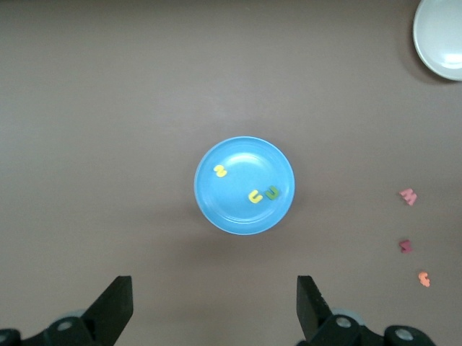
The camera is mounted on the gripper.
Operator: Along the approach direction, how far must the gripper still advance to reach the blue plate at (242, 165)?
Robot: About 41.0 cm along the axis.
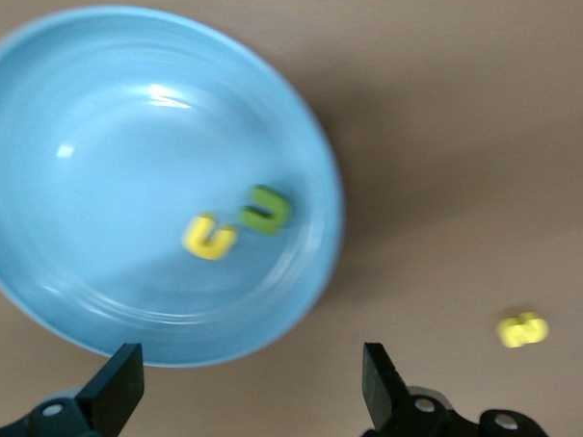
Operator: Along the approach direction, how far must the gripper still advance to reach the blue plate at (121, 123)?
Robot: About 3.6 cm along the axis.
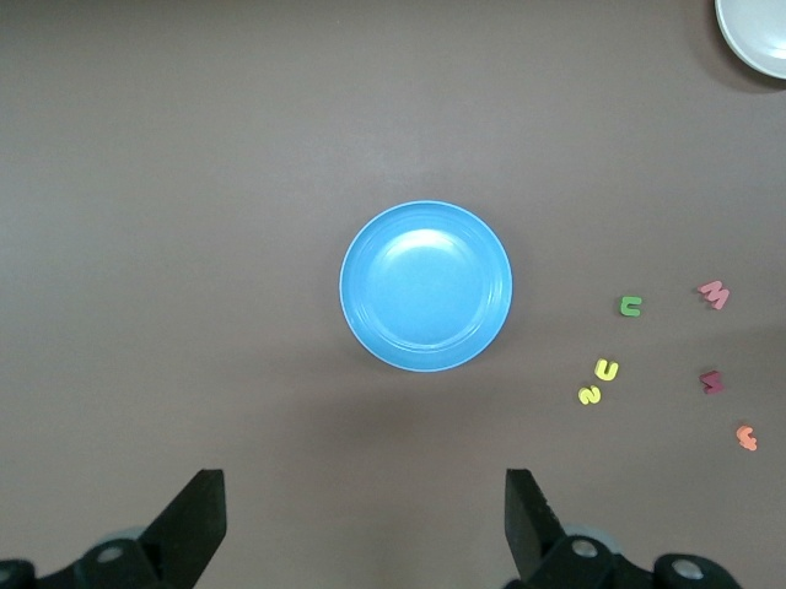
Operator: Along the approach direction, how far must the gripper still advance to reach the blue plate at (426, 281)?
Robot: About 40.5 cm along the axis.
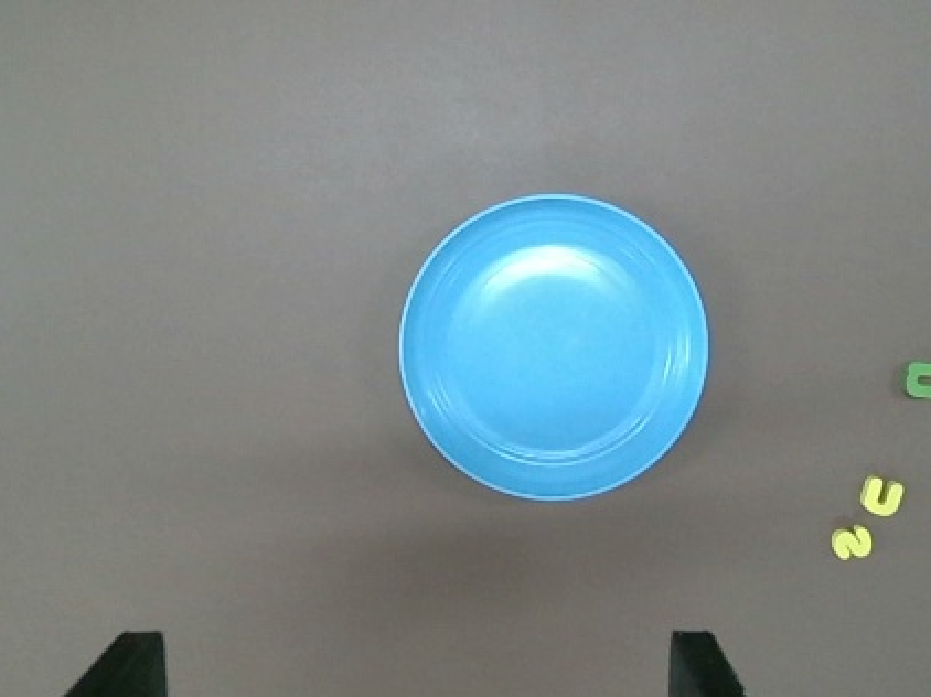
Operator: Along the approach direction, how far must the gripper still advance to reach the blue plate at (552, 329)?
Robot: About 40.5 cm along the axis.
